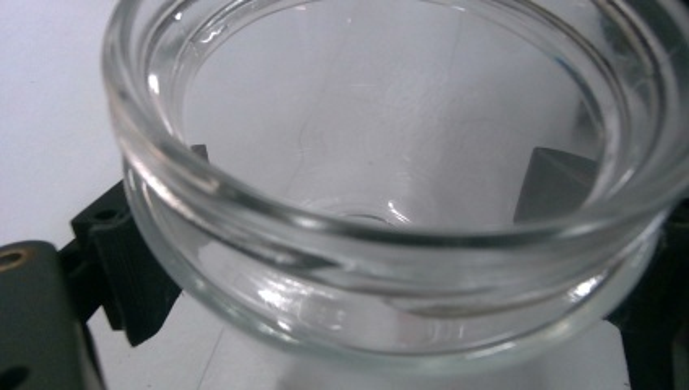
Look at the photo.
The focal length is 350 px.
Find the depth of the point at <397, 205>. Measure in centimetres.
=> 19.3
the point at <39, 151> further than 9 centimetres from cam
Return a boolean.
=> true
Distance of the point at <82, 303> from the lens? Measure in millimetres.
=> 67
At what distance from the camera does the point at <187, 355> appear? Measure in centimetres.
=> 16.6
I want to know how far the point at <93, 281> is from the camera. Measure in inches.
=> 2.8
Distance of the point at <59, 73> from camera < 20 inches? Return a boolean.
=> true
